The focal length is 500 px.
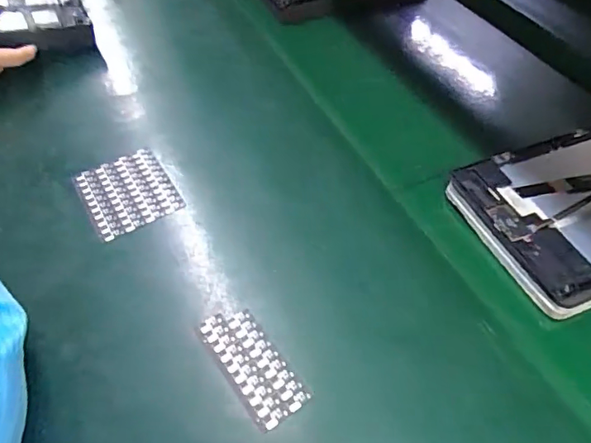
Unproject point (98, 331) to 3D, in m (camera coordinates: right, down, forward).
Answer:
(-0.153, 0.086, 0.392)

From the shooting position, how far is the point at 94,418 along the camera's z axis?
35.3 cm

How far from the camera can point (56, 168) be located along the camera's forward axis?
0.53m

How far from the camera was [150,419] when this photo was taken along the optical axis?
0.35 metres

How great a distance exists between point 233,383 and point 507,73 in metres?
0.50

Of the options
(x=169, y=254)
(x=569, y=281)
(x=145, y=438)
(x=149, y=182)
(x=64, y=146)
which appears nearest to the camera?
(x=145, y=438)

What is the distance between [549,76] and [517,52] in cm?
5.1

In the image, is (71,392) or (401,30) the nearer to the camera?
(71,392)

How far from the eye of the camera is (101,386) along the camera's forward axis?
365 mm

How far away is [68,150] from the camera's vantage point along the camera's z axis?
1.780ft

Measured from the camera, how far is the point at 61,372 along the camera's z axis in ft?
1.23

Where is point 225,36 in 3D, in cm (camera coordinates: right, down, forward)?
(-9.8, -25.7, 69.9)

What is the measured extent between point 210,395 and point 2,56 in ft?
1.46

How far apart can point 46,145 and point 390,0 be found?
1.569 feet

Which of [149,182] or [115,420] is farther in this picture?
[149,182]

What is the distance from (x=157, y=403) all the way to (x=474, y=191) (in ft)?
1.03

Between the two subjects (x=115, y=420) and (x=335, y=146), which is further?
(x=335, y=146)

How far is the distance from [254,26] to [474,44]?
0.29m

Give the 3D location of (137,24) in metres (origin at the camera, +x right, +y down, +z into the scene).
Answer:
(-0.226, -0.282, 0.719)

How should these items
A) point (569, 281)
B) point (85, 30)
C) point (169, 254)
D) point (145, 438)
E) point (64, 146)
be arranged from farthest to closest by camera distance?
point (85, 30), point (64, 146), point (169, 254), point (569, 281), point (145, 438)

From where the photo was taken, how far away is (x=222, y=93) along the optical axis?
611 millimetres

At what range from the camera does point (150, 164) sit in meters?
0.50

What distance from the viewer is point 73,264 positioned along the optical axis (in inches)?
17.32
